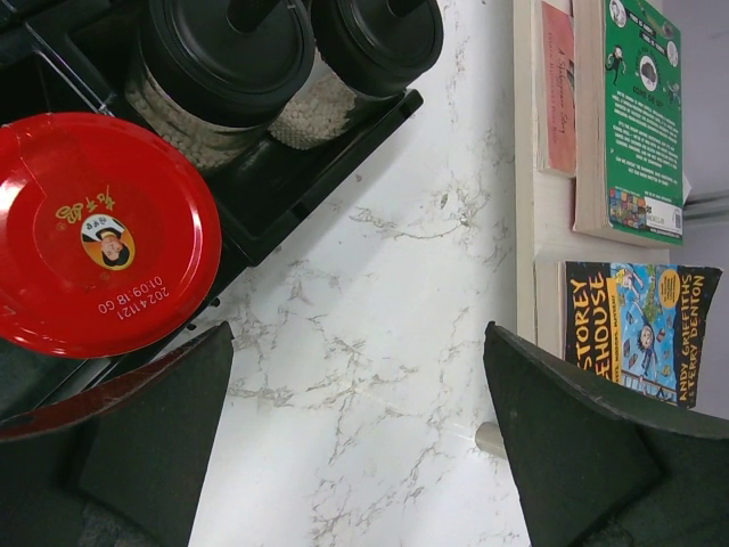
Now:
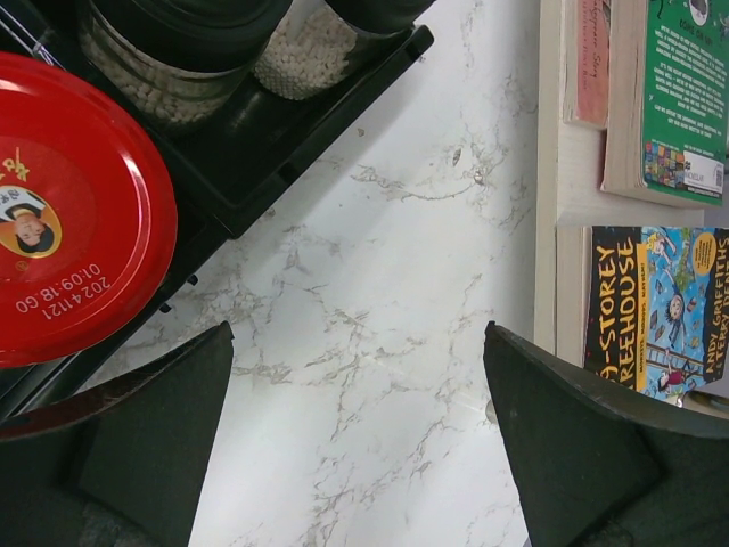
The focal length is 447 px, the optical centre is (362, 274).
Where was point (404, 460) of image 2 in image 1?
[399, 485]
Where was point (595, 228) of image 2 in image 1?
[568, 263]
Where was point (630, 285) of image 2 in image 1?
[602, 315]
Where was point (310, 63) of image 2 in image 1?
[316, 118]
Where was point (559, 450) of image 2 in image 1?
on the gripper
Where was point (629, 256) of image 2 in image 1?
[600, 289]
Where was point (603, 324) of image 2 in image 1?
[579, 350]
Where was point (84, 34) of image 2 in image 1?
[132, 93]
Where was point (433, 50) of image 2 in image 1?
[422, 109]
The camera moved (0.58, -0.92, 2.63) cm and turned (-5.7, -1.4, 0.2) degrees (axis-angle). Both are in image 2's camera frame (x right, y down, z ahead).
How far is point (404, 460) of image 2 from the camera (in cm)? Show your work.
In image 1: (399, 485)
Lens distortion: small
Corrected for the turn = (399, 485) rotated by (5.7, 1.4, -0.2) degrees = (409, 433)
Shift in y = 433 - 460 = -27 px
Pixels from centre = 433 - 274 = 159 px
Depth = (focal length × move down - pixels from centre × move ahead) / shift = (447 × (-0.92) - 159 × 2.63) / (-27) = (-411.24 - 418.17) / (-27) = -829.41 / (-27) = 30.7 cm
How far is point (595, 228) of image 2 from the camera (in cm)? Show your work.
In image 1: (568, 263)
Lens distortion: small
Corrected for the turn = (568, 263) rotated by (5.7, 1.4, -0.2) degrees = (583, 217)
Shift in x = 583 - 595 = -12 px
Pixels from centre = 583 - 362 = 221 px
Depth = (focal length × move right - pixels from centre × move ahead) / shift = (447 × 0.58 - 221 × 2.63) / (-12) = (259.26 - 581.23) / (-12) = -321.97 / (-12) = 26.8 cm
